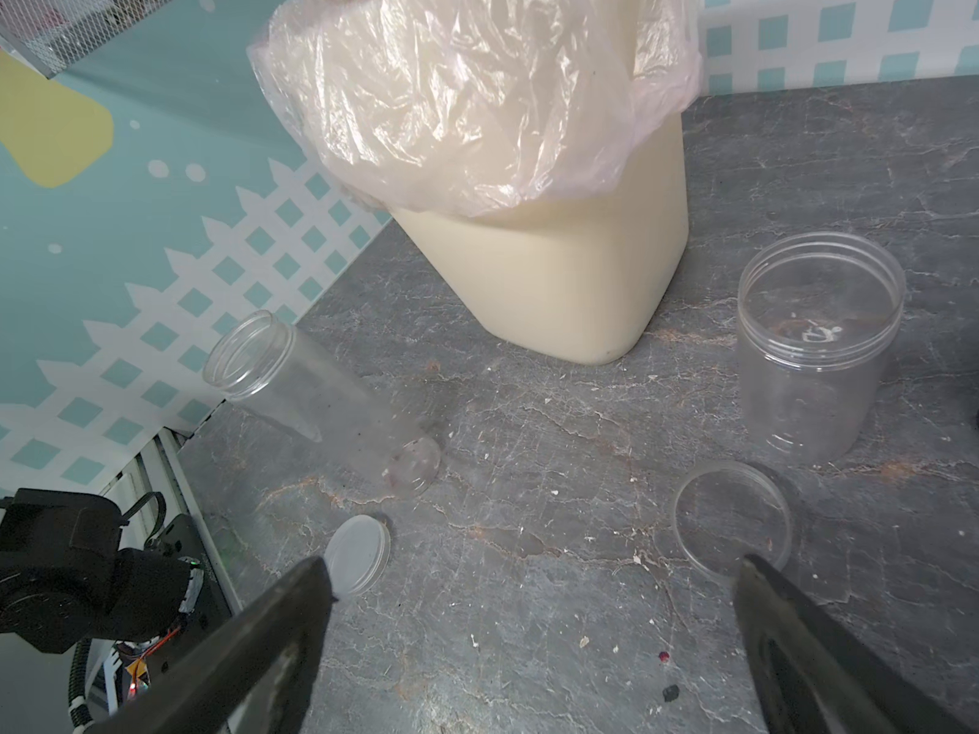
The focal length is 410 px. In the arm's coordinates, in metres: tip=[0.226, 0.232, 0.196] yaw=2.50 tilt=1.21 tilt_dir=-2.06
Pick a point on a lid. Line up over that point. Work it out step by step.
Lid: pixel (357, 548)
Going straight down, the gripper lands at: (667, 677)
Error right in the picture ≈ -0.227 m
Error up in the picture ≈ 0.084 m
Picture right, in the arm's axes = (cos(yaw), sin(yaw)) = (cos(2.50), sin(2.50)) = (-0.801, 0.598)
Picture up, in the arm's axes = (-sin(yaw), cos(yaw)) = (-0.598, -0.801)
Move = error right · picture right + error up · picture up = -0.227 · (-0.801, 0.598) + 0.084 · (-0.598, -0.801) = (0.132, -0.203) m
Target = tip + move = (0.226, 0.232) + (0.132, -0.203) = (0.358, 0.029) m
Length of the move = √(0.132² + (-0.203)²) = 0.242 m
Lined up to begin with (within 0.02 m)? 0.242 ≥ 0.02, so no
